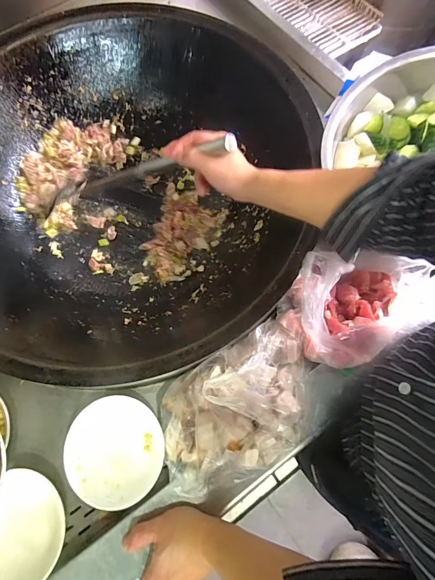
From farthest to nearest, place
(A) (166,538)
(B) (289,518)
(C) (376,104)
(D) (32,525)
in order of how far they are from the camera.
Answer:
(B) (289,518), (C) (376,104), (D) (32,525), (A) (166,538)

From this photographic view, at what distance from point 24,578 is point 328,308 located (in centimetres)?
58.6

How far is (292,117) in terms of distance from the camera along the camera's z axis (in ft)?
2.25

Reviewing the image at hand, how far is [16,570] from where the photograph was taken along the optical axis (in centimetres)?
49.0

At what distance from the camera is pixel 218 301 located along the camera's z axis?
2.105 feet

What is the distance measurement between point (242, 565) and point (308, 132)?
67.8 cm

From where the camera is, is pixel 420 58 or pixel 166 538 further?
pixel 420 58

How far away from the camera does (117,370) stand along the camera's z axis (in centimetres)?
51.7

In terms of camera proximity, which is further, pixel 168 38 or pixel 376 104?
pixel 168 38

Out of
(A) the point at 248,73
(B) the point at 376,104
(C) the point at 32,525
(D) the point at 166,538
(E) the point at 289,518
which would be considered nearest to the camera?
(D) the point at 166,538

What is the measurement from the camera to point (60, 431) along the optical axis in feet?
1.84

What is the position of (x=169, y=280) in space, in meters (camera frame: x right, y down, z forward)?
(-0.118, -0.027, 0.785)

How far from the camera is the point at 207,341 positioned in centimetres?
53.4

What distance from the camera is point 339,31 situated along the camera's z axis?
976 millimetres

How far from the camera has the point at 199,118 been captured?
0.83 meters

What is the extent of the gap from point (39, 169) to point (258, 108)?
570 millimetres

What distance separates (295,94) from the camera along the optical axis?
0.65m

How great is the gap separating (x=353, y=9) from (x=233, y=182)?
100.3 centimetres

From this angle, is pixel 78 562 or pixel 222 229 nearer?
pixel 78 562

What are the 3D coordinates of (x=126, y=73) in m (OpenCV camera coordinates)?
(-0.237, -0.566, 0.793)

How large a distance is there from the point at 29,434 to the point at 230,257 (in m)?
0.50

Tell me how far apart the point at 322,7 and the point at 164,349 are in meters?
1.16

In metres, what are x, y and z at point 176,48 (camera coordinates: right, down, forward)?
(-0.098, -0.579, 0.736)
